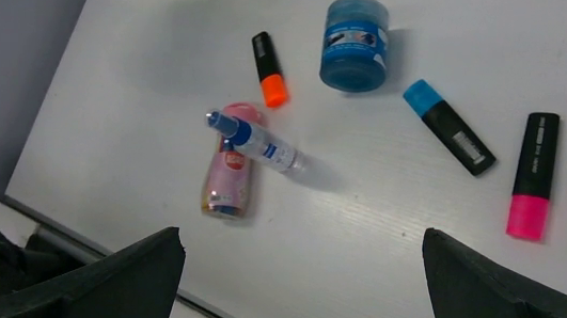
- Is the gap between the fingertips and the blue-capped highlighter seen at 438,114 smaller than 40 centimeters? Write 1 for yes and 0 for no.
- 1
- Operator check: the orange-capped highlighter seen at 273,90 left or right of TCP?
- left
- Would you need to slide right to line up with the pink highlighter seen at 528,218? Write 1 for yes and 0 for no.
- 1
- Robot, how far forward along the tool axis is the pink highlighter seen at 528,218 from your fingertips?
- 10.7 centimeters
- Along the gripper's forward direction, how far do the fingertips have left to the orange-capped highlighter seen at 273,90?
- 30.4 centimeters
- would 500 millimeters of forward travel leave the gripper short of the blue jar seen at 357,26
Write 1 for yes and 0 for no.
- 0
